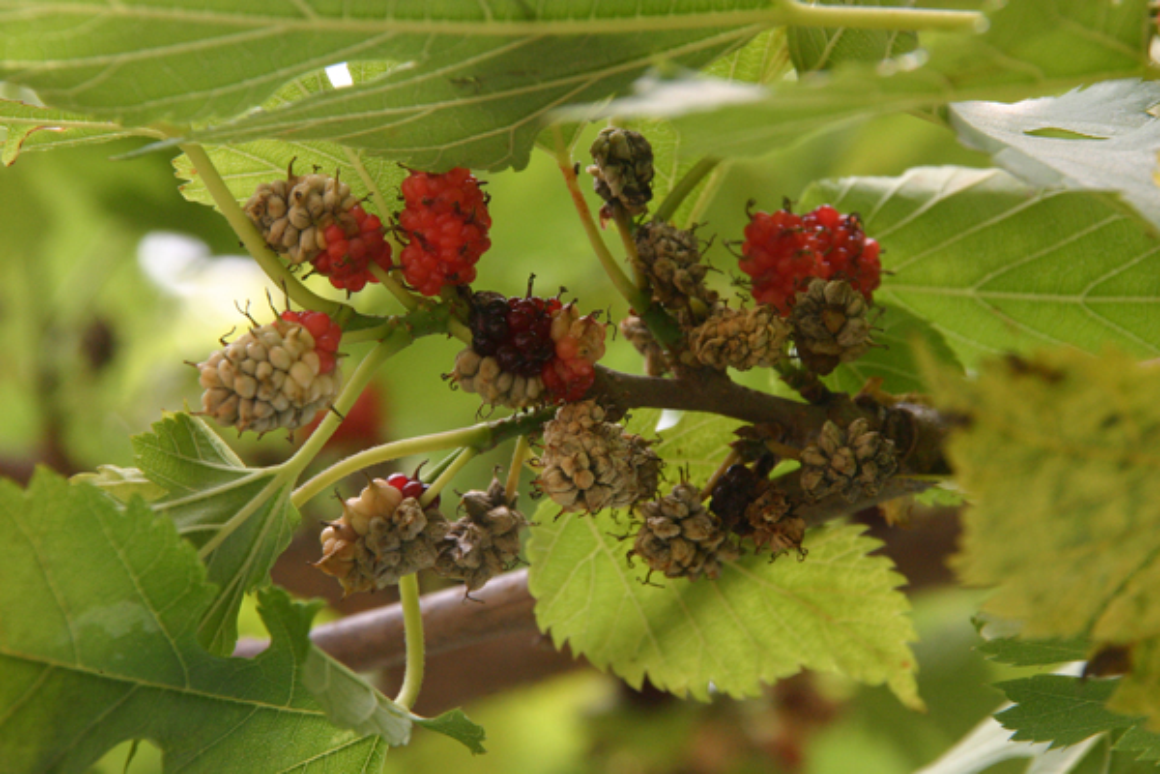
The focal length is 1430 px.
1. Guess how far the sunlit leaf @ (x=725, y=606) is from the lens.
approx. 18.0 centimeters
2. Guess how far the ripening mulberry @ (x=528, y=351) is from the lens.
approx. 14.4 centimeters
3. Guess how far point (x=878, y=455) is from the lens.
approx. 14.8 centimeters
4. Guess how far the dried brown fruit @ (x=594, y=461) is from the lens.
approx. 14.3 centimeters
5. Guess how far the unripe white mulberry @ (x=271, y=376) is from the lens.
approx. 13.5 centimeters
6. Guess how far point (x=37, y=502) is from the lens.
approx. 12.8 centimeters
